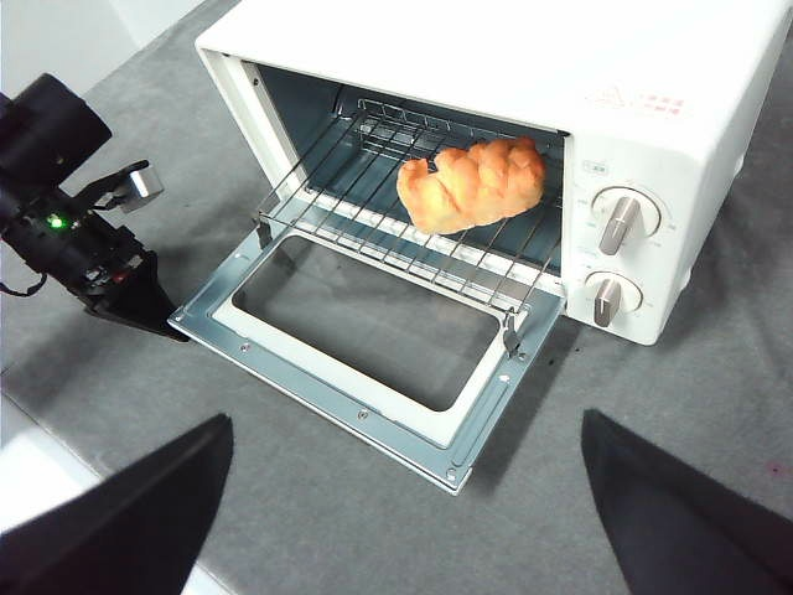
(1) Planning a pinch grasp: is the bread narrower than the 100 mm finger gap? Yes or no?
Solution: yes
(2) how long is the bread
Use millimeters. Digits only.
Solution: 107
(3) Taking depth into account, what's the distance between the bread at pixel (488, 182) and the oven at pixel (405, 334)? Use millimeters. Digits only.
Solution: 150
